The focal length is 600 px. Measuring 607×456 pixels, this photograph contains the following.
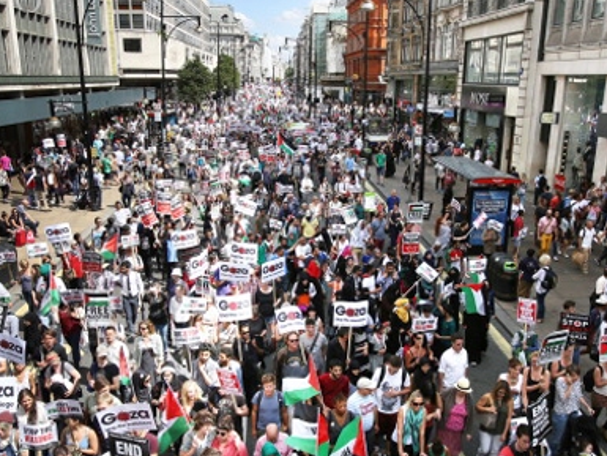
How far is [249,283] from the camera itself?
11.5 m

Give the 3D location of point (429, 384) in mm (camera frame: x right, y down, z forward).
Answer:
(1647, 2040, 7749)

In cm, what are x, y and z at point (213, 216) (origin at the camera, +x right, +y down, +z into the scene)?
(-258, -31, 1724)

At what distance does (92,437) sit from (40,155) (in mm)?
28088

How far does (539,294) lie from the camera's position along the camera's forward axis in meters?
12.6

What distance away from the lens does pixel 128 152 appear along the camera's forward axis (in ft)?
115

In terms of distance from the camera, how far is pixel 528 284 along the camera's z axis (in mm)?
13771

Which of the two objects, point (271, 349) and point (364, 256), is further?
point (364, 256)

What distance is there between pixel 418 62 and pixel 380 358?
4754 centimetres

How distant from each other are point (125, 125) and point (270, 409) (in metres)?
46.7

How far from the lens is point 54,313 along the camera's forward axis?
34.8 ft

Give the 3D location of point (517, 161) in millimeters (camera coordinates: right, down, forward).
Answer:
(9781, -3003, 27477)

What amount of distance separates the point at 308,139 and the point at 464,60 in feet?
33.5

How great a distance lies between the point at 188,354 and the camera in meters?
10.4

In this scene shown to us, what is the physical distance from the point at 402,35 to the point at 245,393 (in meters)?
58.3

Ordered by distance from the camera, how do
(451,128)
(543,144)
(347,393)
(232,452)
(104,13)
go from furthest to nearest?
(104,13), (451,128), (543,144), (347,393), (232,452)

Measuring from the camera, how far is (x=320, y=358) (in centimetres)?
905

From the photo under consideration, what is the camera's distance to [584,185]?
73.9 ft

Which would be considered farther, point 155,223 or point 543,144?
point 543,144

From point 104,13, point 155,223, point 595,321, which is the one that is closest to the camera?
point 595,321

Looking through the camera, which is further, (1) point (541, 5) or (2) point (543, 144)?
(2) point (543, 144)

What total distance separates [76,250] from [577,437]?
1042cm

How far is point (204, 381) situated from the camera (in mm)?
8405
